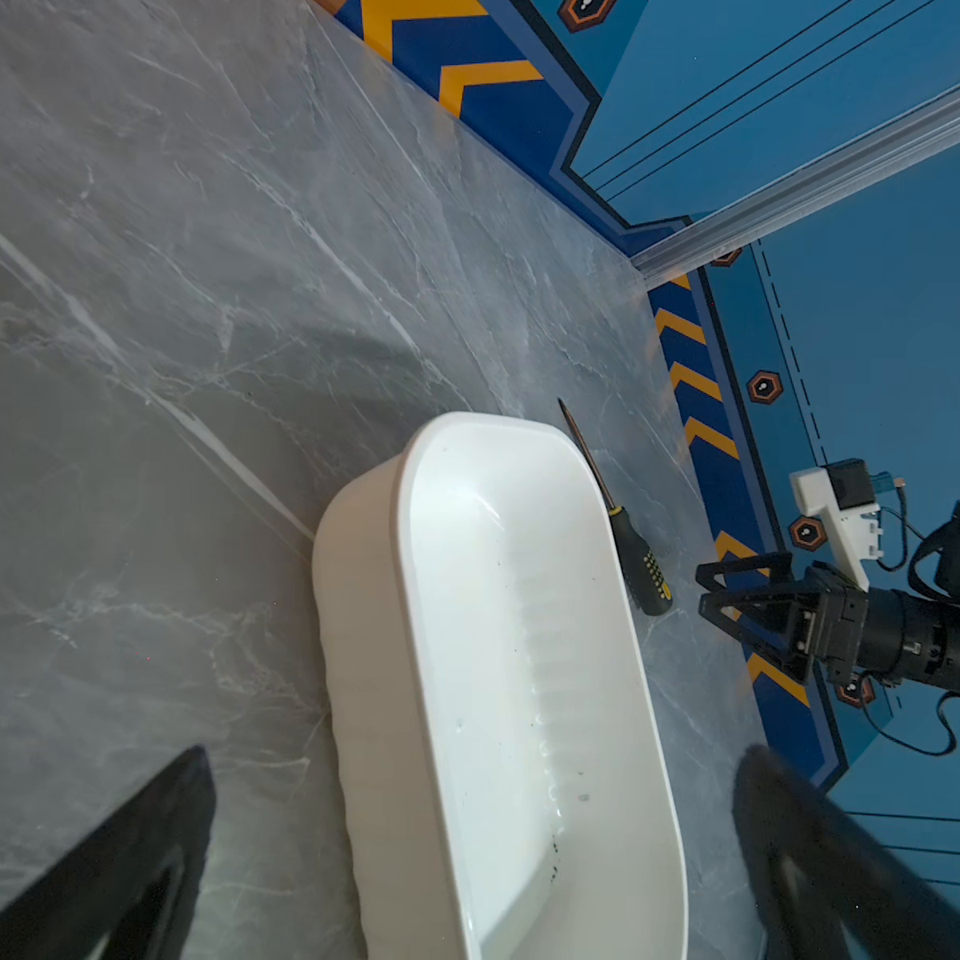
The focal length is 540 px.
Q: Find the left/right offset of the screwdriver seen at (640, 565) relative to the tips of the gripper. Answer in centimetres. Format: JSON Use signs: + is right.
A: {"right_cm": 13.7}
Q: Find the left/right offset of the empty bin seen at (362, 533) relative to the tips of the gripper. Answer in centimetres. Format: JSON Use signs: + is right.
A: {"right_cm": -3.9}
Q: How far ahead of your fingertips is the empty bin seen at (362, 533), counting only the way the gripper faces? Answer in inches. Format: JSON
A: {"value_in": 3.7}
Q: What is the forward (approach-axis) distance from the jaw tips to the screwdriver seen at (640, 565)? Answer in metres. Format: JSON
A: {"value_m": 0.305}
